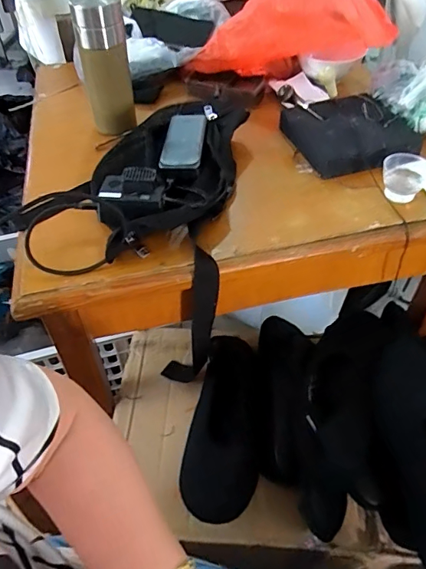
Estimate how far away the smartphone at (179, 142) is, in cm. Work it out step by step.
Edges: (182, 114), (182, 170)
Real size across the line of sight ≈ 7.5 cm
Apparent size = 170 - 114 = 56 px
Focal length ≈ 450 px
Distance from the camera = focal length × real size / apparent size = 450 × 7.5 / 56 = 60.3 cm
